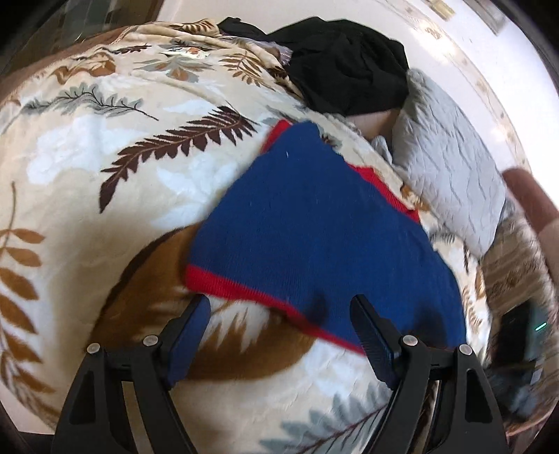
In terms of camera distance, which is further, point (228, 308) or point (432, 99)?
point (432, 99)

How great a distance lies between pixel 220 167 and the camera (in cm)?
17.8

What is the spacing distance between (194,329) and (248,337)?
0.042m

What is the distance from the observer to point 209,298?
0.389 ft

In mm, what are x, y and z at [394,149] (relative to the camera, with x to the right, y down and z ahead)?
(276, -217, 425)

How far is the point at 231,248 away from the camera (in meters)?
0.129

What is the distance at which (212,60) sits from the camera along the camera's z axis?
30.0 cm

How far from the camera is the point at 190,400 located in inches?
3.22

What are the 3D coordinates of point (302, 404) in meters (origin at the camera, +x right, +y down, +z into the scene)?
(0.016, 0.107, 0.109)

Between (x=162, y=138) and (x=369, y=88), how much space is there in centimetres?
50.4

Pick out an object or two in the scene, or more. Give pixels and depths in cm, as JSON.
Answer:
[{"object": "blue sweater", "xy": [314, 222], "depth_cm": 16.7}, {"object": "bed", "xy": [104, 157], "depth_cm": 11.9}]

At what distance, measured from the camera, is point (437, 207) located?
43.4cm

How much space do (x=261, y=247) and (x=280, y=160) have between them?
90mm

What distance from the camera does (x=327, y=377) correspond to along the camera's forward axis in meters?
0.129

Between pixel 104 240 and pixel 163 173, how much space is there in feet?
0.231

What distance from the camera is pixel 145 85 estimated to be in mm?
186

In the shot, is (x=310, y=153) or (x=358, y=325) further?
(x=310, y=153)

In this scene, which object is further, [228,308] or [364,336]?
[228,308]
